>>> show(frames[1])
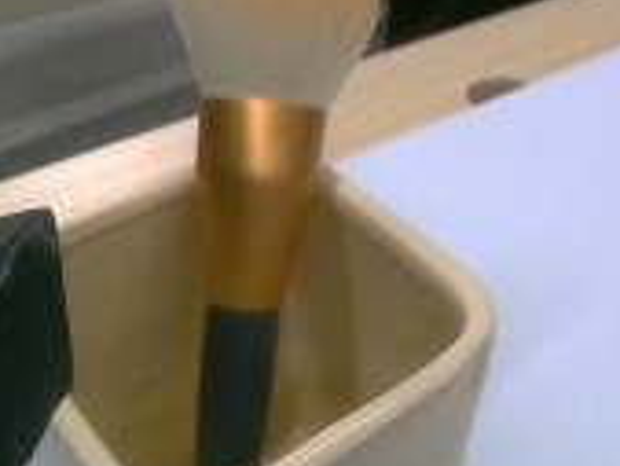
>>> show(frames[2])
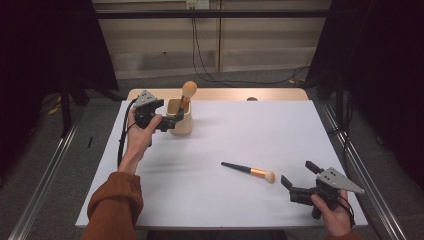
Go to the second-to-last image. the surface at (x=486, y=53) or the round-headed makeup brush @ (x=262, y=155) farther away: the surface at (x=486, y=53)
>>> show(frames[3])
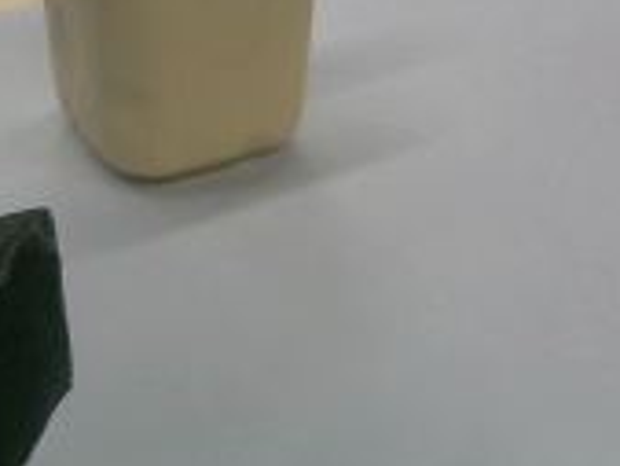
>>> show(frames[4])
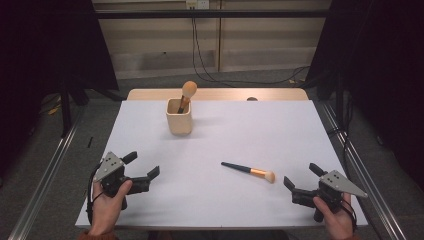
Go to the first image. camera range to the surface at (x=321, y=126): 0.175m
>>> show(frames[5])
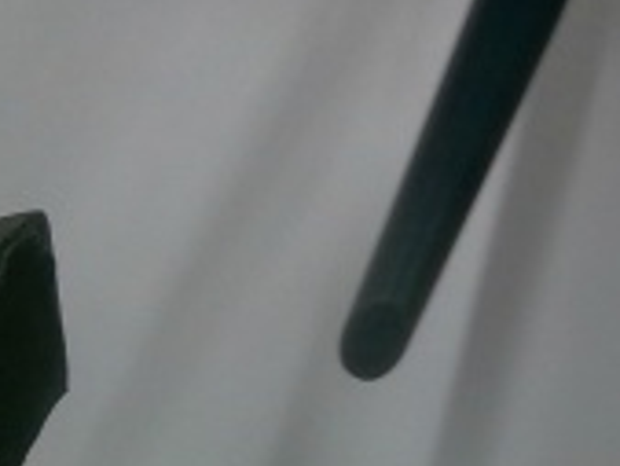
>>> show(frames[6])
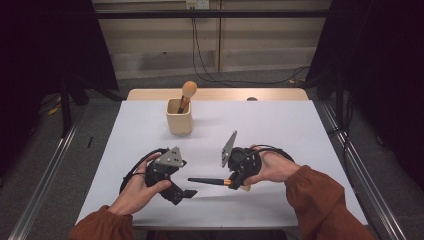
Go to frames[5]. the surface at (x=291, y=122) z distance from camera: 0.218m
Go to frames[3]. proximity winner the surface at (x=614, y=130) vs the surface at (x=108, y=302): the surface at (x=108, y=302)
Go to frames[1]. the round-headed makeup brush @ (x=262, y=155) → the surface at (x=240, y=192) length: 0.009m
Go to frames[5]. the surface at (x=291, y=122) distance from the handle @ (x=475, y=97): 0.099m
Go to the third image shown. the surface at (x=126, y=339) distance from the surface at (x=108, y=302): 0.017m
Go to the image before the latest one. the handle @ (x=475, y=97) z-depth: 0.124m
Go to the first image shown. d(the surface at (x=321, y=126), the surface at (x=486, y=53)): 0.366m
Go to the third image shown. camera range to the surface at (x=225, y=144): 0.297m
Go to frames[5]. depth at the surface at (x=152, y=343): 0.193m
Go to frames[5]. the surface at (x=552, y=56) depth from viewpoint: 0.227m
